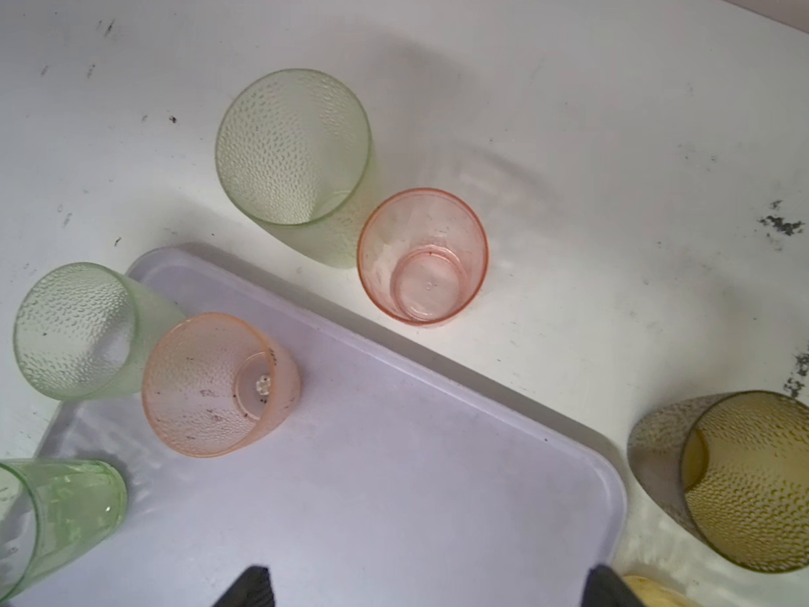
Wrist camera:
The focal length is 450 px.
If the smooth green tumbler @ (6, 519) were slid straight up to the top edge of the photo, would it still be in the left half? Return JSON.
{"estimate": "yes"}
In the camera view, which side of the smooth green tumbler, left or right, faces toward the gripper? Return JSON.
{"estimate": "right"}
